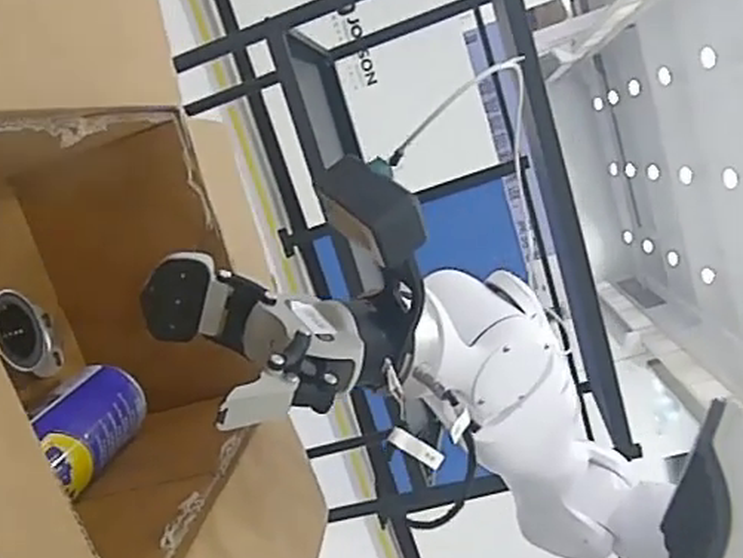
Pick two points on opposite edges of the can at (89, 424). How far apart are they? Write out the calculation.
True span ≈ 5.6 cm
Endpoints: (58, 393), (116, 452)
Span in the image = √((116 − 58)² + (452 − 393)²) = 83 px
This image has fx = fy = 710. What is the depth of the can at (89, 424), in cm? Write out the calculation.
Distance = focal length × true span ÷ span in the image = 710 × 5.6 ÷ 83 = 47.9 cm
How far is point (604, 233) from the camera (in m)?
6.49
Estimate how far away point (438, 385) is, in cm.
48.6
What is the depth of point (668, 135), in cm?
613.9
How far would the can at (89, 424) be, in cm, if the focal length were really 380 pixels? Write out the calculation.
Distance = focal length × true span ÷ span in the image = 380 × 5.6 ÷ 83 = 25.6 cm
